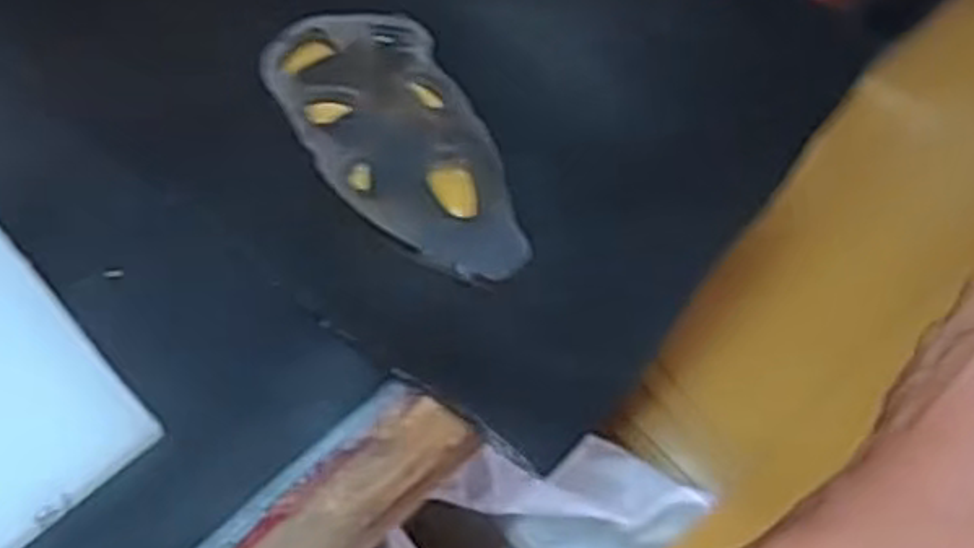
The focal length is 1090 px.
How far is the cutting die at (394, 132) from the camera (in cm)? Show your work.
Endpoints: (322, 16), (486, 283)
Physical size ~ 20.3 cm
Size in pixels = sqrt((486 - 322)**2 + (283 - 16)**2) = 313 px
Distance = focal length * physical size / size in pixels = 1090 * 20.3 / 313 = 70.7 cm
